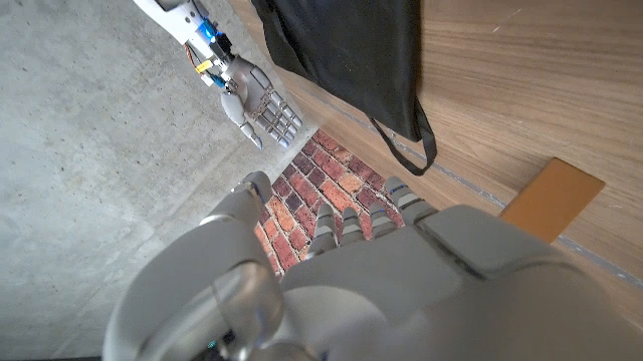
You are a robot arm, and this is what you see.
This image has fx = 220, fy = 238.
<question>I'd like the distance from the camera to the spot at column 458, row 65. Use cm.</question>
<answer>It's roughly 22.2 centimetres from the lens.</answer>
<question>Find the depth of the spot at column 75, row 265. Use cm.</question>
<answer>Depth: 88.4 centimetres.</answer>
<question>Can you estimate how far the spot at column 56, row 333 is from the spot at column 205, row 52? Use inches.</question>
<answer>It comes to 54.0 inches.</answer>
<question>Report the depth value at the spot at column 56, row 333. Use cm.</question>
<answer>Approximately 98.2 centimetres.</answer>
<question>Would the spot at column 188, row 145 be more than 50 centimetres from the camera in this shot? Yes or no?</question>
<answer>Yes</answer>
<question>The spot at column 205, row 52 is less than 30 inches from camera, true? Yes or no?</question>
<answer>Yes</answer>
